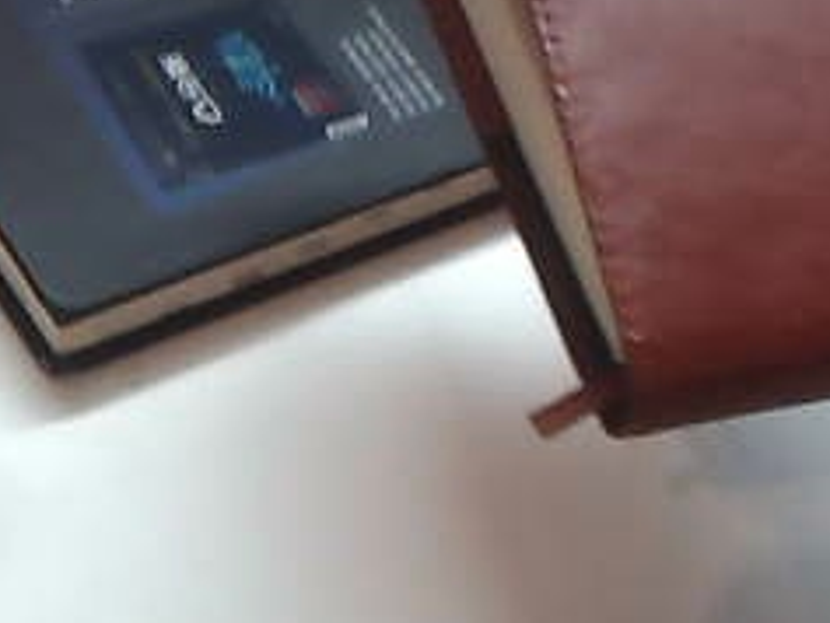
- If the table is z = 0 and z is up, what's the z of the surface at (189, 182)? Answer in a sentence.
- It's 24 mm up.
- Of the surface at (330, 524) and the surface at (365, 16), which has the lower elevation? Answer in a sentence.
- The surface at (330, 524) is lower.
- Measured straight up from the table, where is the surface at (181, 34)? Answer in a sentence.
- It's 24 mm up.
